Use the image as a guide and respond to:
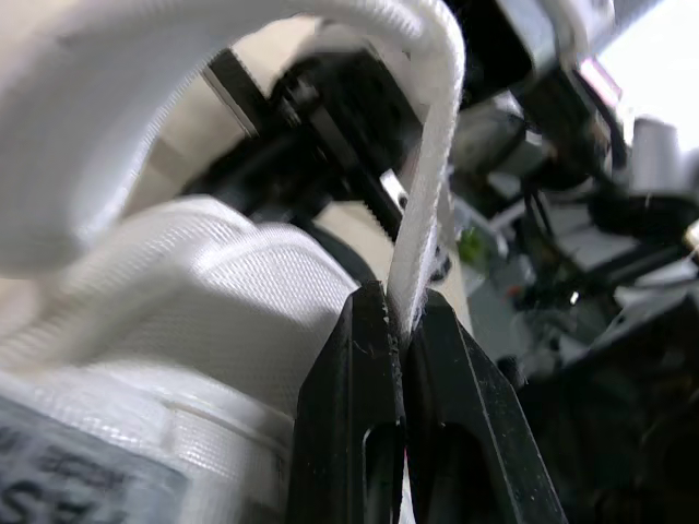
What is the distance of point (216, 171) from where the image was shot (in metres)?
0.134

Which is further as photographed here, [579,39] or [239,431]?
[579,39]

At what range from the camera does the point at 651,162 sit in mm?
281

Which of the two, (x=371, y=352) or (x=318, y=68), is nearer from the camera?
(x=371, y=352)

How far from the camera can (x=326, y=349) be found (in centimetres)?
7.2

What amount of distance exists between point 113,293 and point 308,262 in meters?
0.044

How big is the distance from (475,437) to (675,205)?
294 millimetres

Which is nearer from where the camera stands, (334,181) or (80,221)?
(80,221)

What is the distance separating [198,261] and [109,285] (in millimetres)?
16

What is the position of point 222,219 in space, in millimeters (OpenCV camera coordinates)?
(-28, -9, 94)

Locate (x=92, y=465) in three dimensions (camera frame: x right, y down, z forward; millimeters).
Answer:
(-33, 26, 54)

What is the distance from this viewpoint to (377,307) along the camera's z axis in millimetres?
77

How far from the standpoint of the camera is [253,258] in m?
0.094

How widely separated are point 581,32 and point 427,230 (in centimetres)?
8.5

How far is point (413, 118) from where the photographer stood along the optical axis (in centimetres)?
14.4

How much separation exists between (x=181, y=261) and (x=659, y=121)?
33.9cm

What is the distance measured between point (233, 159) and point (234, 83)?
0.032 meters

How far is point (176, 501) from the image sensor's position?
59 millimetres

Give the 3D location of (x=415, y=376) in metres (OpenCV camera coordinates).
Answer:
(0.010, 0.018, 0.067)

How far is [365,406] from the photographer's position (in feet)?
0.192

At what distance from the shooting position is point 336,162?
5.74 inches
